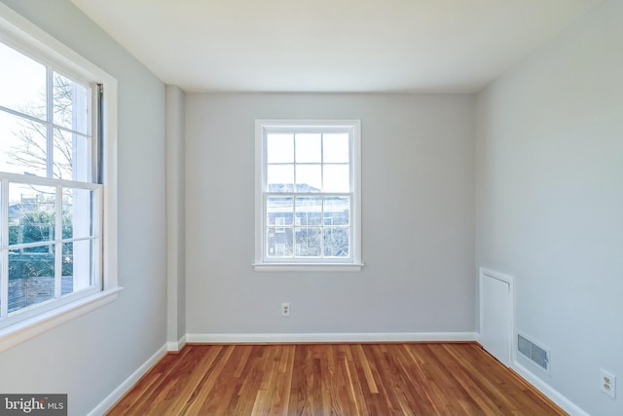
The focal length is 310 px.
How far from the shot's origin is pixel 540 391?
7.43 ft

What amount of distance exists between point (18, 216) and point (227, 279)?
1.85 m

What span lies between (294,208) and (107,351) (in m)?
1.92

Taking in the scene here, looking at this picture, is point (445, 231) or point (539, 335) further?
point (445, 231)

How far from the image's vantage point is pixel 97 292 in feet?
6.68

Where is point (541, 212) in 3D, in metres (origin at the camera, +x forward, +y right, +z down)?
(2.29, 1.71, 0.04)

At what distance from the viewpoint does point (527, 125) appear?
244cm

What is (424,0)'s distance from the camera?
1766 millimetres

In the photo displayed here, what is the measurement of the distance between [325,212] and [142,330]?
194cm

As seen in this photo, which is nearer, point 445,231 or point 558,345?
point 558,345

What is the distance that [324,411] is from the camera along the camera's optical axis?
2062 mm

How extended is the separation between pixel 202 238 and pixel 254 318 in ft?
3.19

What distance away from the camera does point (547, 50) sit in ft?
7.27

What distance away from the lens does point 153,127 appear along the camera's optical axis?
2.72 metres

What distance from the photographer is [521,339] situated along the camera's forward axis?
2488 millimetres

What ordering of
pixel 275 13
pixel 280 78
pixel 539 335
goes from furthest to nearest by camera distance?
pixel 280 78 → pixel 539 335 → pixel 275 13

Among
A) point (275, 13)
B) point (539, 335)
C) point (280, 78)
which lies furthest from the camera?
point (280, 78)

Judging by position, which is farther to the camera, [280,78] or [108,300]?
[280,78]

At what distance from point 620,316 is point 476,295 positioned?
1467mm

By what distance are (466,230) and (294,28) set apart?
250cm

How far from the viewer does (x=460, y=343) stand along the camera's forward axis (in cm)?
313

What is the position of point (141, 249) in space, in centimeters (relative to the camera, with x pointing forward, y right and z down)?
(253, -139, 34)

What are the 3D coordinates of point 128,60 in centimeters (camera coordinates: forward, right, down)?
(235, -140, -112)
